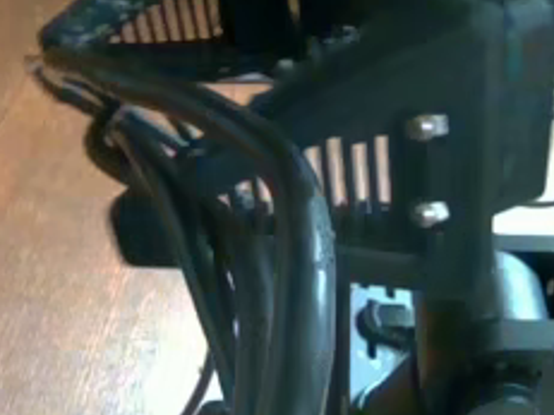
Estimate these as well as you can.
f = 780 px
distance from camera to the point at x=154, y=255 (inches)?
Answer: 6.1 inches
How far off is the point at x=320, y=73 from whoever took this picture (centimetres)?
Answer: 14.7 centimetres
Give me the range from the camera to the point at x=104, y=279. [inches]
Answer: 18.0 inches
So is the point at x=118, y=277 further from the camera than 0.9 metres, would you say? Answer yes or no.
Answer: no
